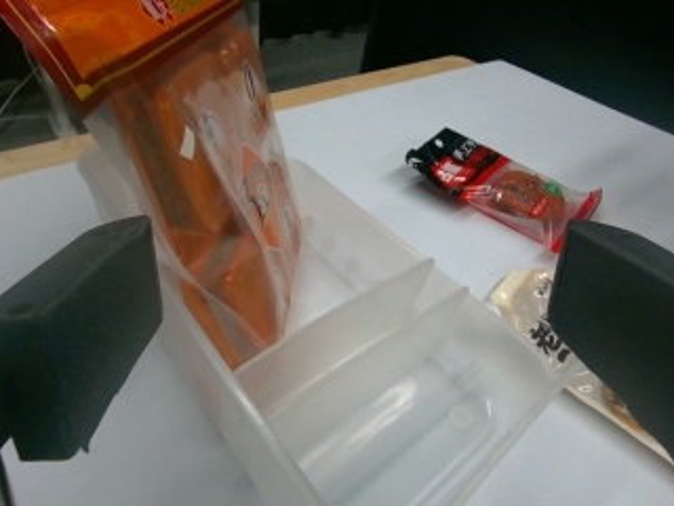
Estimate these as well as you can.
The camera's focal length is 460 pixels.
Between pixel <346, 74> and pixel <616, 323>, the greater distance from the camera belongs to pixel <346, 74>.
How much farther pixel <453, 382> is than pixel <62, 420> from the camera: 20 cm.
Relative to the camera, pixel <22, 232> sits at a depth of 31 cm.
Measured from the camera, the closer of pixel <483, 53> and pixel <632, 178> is pixel <632, 178>.
